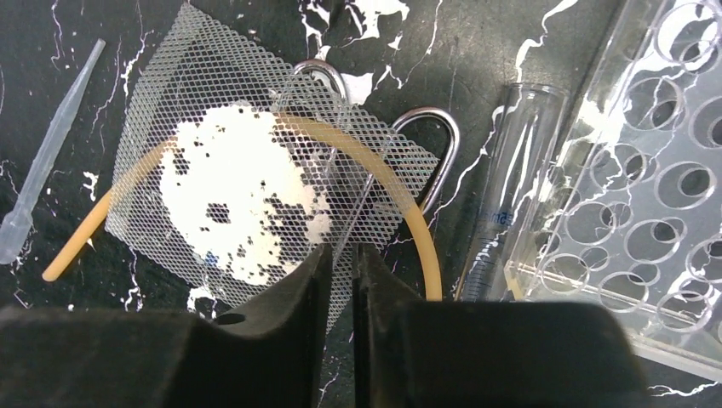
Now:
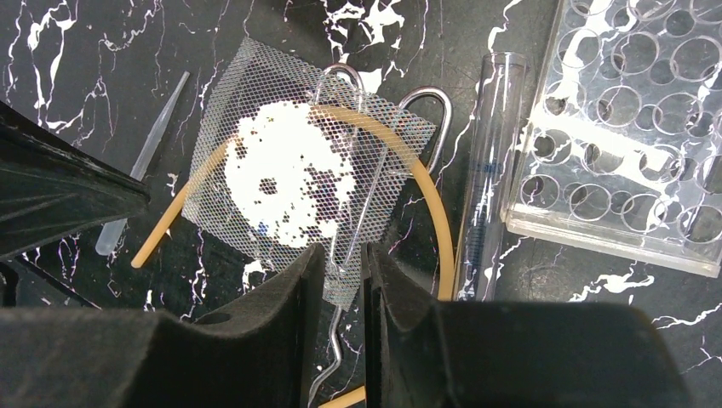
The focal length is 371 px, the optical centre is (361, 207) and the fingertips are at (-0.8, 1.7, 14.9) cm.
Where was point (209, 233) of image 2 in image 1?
[142, 253]
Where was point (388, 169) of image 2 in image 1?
[372, 207]
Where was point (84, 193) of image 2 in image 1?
out of view
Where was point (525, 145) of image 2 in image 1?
[541, 191]
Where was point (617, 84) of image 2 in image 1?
[669, 135]
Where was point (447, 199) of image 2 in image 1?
[441, 243]
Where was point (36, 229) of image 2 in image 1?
out of view
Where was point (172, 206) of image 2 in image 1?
[92, 215]
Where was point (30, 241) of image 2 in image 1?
out of view
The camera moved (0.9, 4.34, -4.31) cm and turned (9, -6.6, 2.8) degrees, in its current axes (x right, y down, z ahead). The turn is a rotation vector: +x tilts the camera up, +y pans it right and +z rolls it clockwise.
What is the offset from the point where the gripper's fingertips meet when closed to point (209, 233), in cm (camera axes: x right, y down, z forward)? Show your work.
Same point in image 1: (142, 253)
Lens distortion: small
Corrected for the turn = (142, 253) rotated by (-9, 6.6, -2.8) degrees = (194, 319)
Parallax in y = 319 - 233 = 86 px
Pixels from centre = 319 - 207 = 112 px
Depth = (focal length × move down - pixels from centre × move ahead) / parallax = (371 × 4.34 - 112 × (-4.31)) / 86 = (1610.14 - (-482.72)) / 86 = 2092.86 / 86 = 24.3 cm
Right of the camera = (x - centre x) × depth / focal length = (209 - 361) × 24.3 / 371 = -10.0 cm
Down from the camera = (y - centre y) × depth / focal length = (233 - 207) × 24.3 / 371 = 1.7 cm
Offset = (right, down, depth) - fingertips = (-10.0, 1.7, 24.3) - (-0.8, 1.7, 14.9) = (-9.2, 0.0, 9.4) cm
Would closing now pinch that exact spot? no
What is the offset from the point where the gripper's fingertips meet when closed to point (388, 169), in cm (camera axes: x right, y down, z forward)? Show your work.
Same point in image 1: (372, 207)
Lens distortion: small
Corrected for the turn = (372, 207) rotated by (-9, 6.6, -2.8) degrees = (417, 264)
Parallax in y = 264 - 169 = 95 px
Pixels from centre = 264 - 207 = 57 px
Depth = (focal length × move down - pixels from centre × move ahead) / parallax = (371 × 4.34 - 57 × (-4.31)) / 95 = (1610.14 - (-245.67)) / 95 = 1855.81 / 95 = 19.5 cm
Right of the camera = (x - centre x) × depth / focal length = (388 - 361) × 19.5 / 371 = 1.4 cm
Down from the camera = (y - centre y) × depth / focal length = (169 - 207) × 19.5 / 371 = -2.0 cm
Offset = (right, down, depth) - fingertips = (1.4, -2.0, 19.5) - (-0.8, 1.7, 14.9) = (2.2, -3.7, 4.6) cm
Would closing now pinch that exact spot? no
